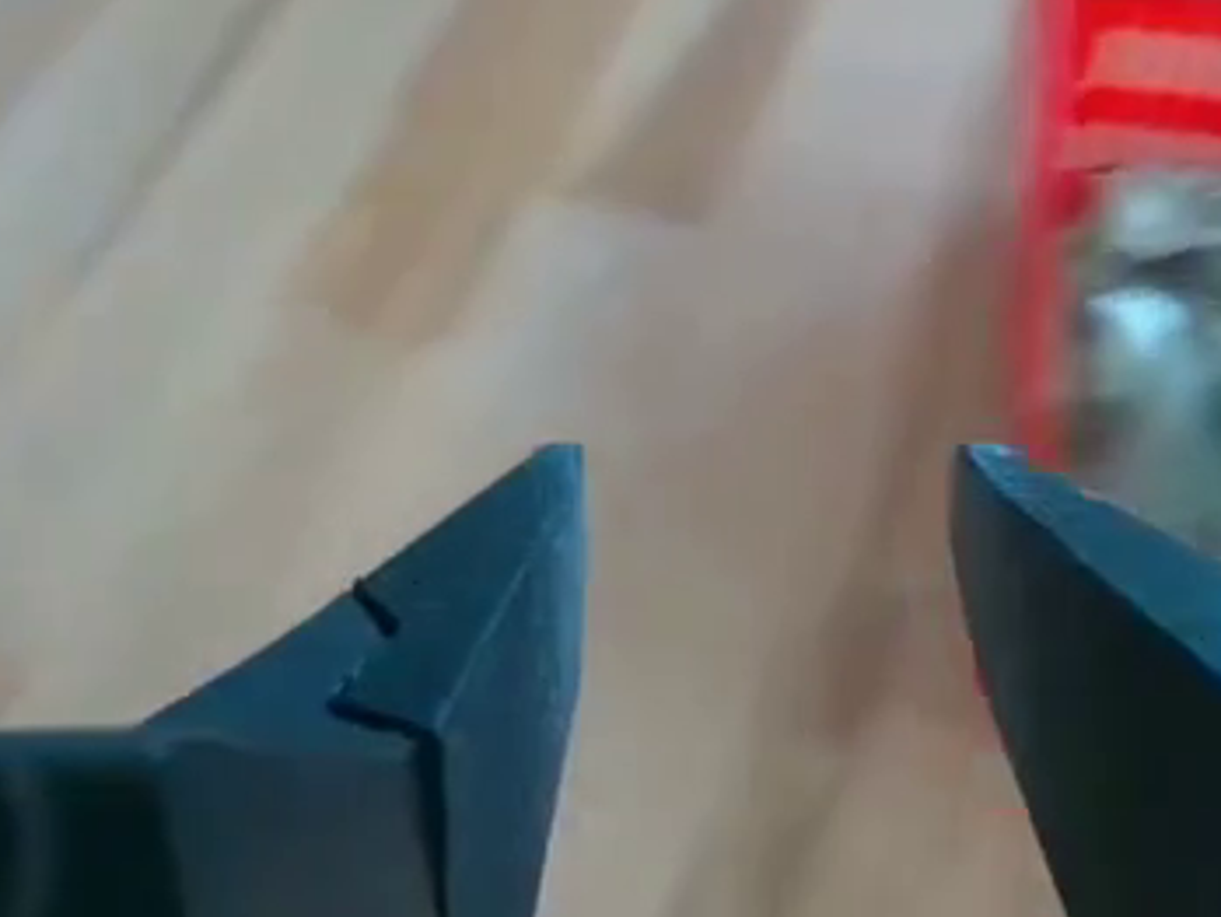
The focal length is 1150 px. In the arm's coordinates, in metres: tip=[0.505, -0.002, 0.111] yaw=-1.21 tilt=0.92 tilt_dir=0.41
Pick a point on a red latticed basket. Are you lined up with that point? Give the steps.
Red latticed basket: pixel (1194, 71)
Spot straight below the gripper: (778, 752)
Offset right in the picture: about 0.089 m
Offset up in the picture: about 0.123 m
Picture right, in the arm's axes = (cos(yaw), sin(yaw)) = (cos(-1.21), sin(-1.21)) = (0.353, -0.936)
Picture up, in the arm's axes = (-sin(yaw), cos(yaw)) = (0.936, 0.353)
Move = offset right * picture right + offset up * picture up = 0.089 * (0.353, -0.936) + 0.123 * (0.936, 0.353) = (0.147, -0.040) m
New position = tip + move = (0.505, -0.002) + (0.147, -0.040) = (0.652, -0.042) m
Distance to move = sqrt(0.147^2 + (-0.040)^2) = 0.152 m
Lined up (within 0.02 m)? 0.152 >= 0.02, so no
